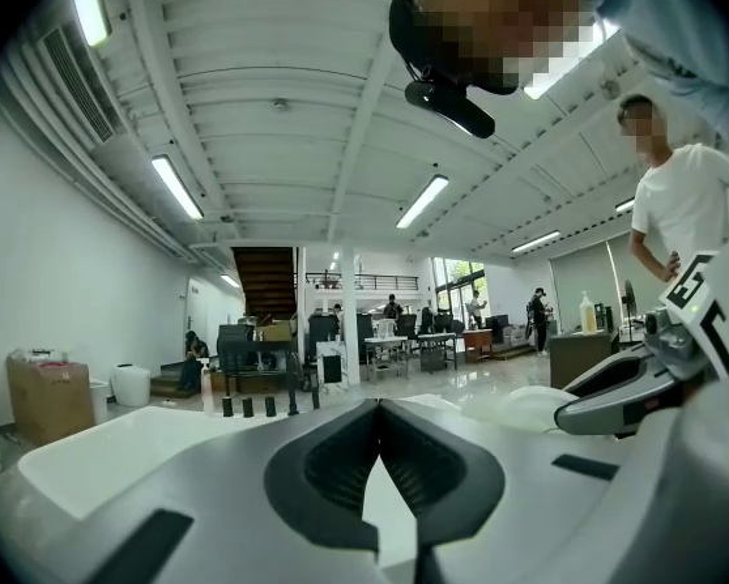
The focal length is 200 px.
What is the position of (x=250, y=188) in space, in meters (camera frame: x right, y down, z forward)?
(-1.636, -1.477, 2.471)

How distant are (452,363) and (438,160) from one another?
4.086 m

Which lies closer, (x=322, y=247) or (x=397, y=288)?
(x=322, y=247)

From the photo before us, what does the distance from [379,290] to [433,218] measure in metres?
2.761

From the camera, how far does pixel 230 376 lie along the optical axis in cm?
264.8

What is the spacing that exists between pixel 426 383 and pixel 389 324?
1.424 metres

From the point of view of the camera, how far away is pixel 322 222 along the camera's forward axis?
11.664ft

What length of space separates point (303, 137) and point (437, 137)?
4.743 feet

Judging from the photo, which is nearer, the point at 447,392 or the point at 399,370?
the point at 447,392

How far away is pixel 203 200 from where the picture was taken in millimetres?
2438

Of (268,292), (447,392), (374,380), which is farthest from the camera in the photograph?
(268,292)

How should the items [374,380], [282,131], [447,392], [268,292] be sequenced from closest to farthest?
1. [282,131]
2. [447,392]
3. [374,380]
4. [268,292]

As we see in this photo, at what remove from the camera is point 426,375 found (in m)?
3.551

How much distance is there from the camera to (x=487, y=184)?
92.87 inches

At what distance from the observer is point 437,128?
169.5cm

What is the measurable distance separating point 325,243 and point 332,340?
1.880m

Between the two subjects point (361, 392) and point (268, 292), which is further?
point (268, 292)

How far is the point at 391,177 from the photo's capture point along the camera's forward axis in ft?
8.143

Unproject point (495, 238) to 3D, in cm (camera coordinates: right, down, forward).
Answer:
(315.0, -132.6, 416.2)

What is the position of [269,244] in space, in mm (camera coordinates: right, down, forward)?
(-1851, -925, 3661)

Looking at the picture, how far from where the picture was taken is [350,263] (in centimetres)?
394.2

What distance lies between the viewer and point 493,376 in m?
2.892

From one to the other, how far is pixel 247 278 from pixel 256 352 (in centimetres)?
210.2
